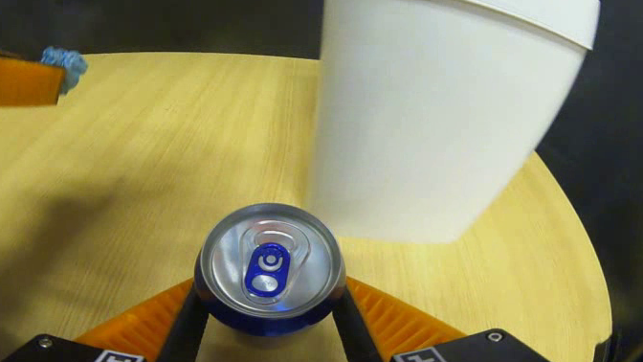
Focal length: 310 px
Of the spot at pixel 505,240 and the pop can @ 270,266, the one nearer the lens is the pop can @ 270,266.
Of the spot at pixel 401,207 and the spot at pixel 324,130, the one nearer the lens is the spot at pixel 324,130.
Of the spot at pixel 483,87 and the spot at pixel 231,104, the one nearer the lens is the spot at pixel 483,87.
